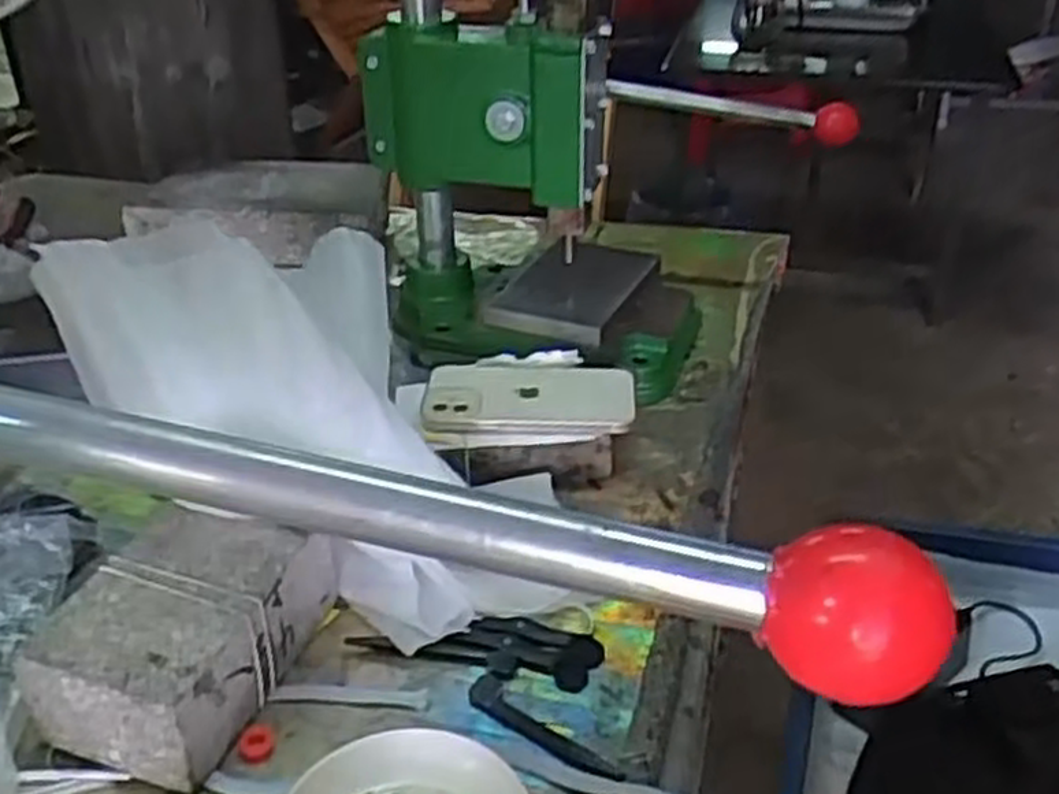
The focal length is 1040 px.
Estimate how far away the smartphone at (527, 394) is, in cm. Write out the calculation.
Opposite edges: (422, 400), (635, 403)
Real size parallel to the image plane ~ 15.1 cm
Size in pixels = sqrt((635 - 422)**2 + (403 - 400)**2) = 213 px
Distance = focal length * real size / size in pixels = 1040 * 15.1 / 213 = 73.7 cm
